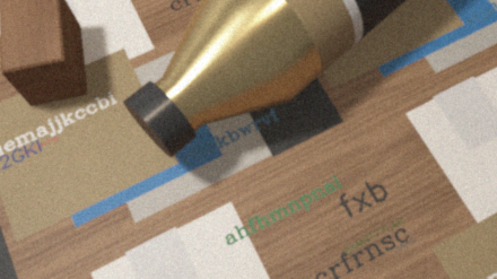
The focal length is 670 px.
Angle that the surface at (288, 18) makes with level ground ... 29 degrees
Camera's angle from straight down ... 23 degrees
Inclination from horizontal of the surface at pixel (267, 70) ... 56 degrees
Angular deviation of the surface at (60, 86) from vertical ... 0 degrees
